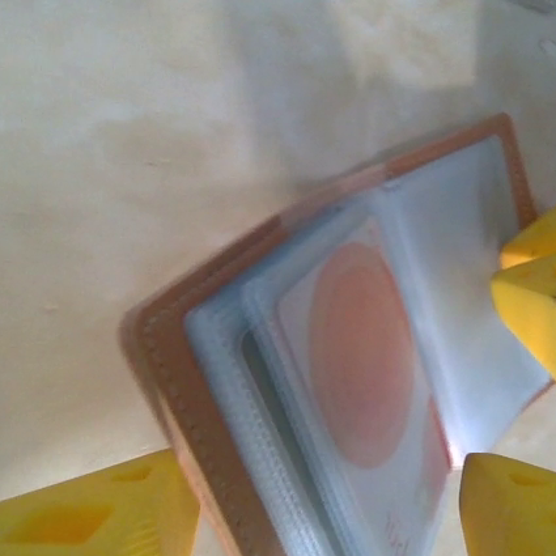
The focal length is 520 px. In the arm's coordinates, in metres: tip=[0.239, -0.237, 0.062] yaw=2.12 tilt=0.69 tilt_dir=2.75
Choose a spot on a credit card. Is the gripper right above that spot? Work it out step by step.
Credit card: pixel (361, 351)
Going straight down, the gripper lands at: (226, 408)
Offset right in the picture ~ 0.027 m
Offset up in the picture ~ 0.017 m
Picture right, in the arm's axes = (cos(yaw), sin(yaw)) = (cos(2.12), sin(2.12)) = (-0.522, 0.853)
Picture up, in the arm's axes = (-sin(yaw), cos(yaw)) = (-0.853, -0.522)
Move = offset right * picture right + offset up * picture up = 0.027 * (-0.522, 0.853) + 0.017 * (-0.853, -0.522) = (-0.029, 0.014) m
Goal = tip + move = (0.239, -0.237) + (-0.029, 0.014) = (0.210, -0.223) m
Distance to move = sqrt((-0.029)**2 + 0.014**2) = 0.032 m
Lined up (within 0.02 m)? 0.032 >= 0.02, so no
